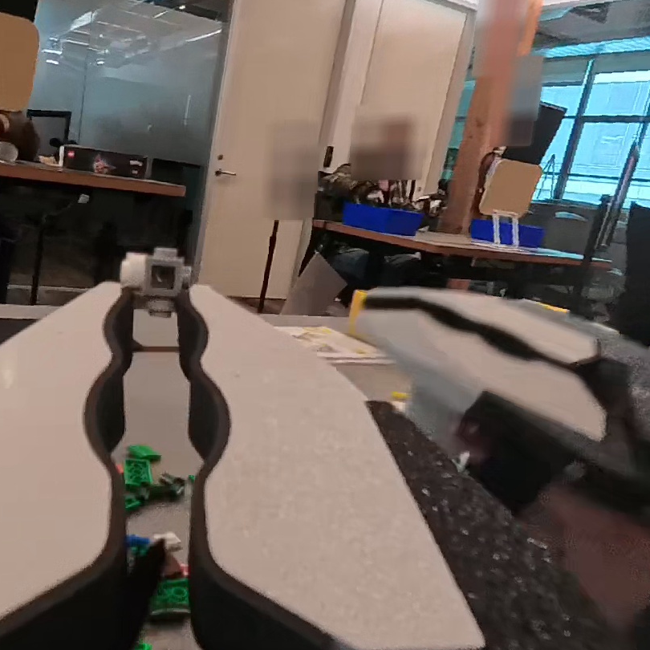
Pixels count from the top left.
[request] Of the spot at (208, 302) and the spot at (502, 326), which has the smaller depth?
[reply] spot at (208, 302)
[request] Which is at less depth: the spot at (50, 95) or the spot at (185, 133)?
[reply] spot at (50, 95)
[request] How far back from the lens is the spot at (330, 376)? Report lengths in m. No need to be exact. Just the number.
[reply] 0.10
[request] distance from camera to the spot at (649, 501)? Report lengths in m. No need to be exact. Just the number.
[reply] 0.24
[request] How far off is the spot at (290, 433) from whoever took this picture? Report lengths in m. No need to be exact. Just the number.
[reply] 0.09
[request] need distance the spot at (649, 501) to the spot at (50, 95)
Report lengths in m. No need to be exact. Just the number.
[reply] 4.12
